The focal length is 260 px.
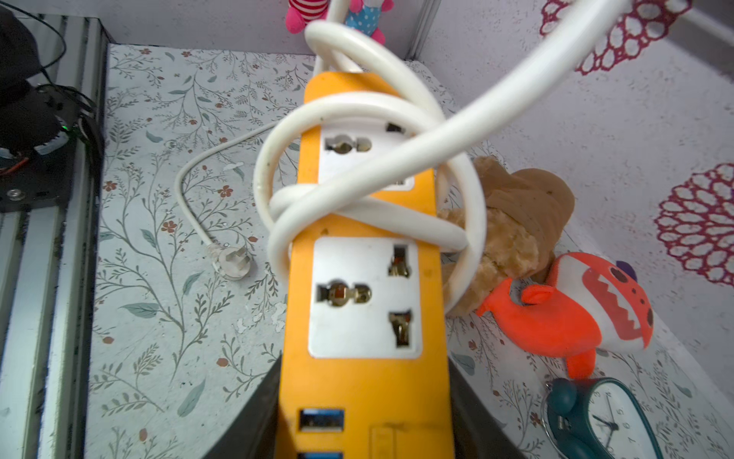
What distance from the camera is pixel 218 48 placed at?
23.34 inches

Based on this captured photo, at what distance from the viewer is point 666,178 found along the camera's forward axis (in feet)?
1.333

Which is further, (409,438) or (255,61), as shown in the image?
(255,61)

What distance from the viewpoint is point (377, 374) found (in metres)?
0.072

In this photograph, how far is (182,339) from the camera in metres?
0.258

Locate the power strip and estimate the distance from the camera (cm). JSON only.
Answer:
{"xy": [358, 385], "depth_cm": 7.1}

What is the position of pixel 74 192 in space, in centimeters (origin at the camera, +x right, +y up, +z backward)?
(-34.6, 3.5, -30.5)

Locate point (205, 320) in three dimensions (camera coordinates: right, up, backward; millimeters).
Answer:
(-168, -95, -272)

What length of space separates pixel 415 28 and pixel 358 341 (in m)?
0.895

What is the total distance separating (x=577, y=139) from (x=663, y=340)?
35.5 centimetres

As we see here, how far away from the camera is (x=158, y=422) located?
223 mm

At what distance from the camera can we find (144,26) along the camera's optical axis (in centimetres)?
51.8

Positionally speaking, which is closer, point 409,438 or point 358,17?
point 409,438

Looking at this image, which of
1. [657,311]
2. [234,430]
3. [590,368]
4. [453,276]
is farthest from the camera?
[657,311]

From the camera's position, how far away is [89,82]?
1.308 feet

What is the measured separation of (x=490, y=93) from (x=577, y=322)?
374 millimetres

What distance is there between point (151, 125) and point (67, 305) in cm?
25.5

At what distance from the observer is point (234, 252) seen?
0.285 m
